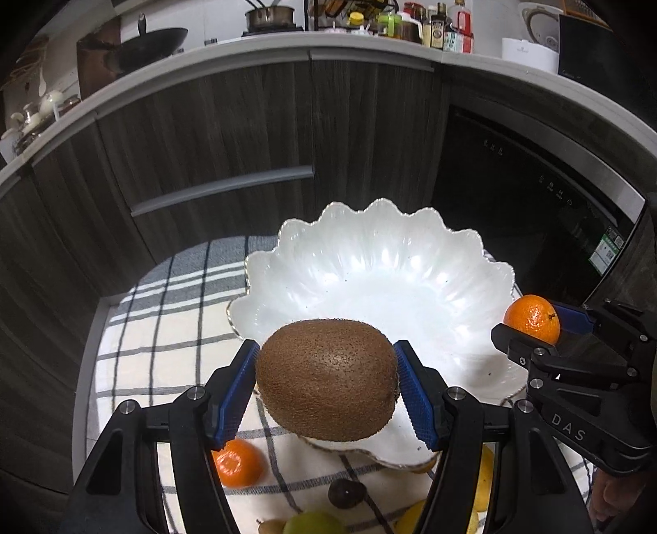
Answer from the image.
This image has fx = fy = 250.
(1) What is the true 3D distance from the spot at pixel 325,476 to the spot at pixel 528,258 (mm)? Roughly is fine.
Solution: Approximately 591 millimeters.
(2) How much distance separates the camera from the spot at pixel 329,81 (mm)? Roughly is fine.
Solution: Approximately 496 millimeters.
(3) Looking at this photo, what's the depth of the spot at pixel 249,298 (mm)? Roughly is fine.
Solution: Approximately 226 millimeters.
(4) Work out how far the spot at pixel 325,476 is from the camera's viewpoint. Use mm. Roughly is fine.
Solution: Approximately 167 millimeters.
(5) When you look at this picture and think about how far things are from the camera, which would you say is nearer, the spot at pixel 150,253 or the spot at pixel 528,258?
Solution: The spot at pixel 528,258.
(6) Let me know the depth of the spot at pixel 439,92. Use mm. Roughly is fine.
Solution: Approximately 544 millimeters.
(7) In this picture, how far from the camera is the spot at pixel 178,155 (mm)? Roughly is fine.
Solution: Approximately 538 millimeters.
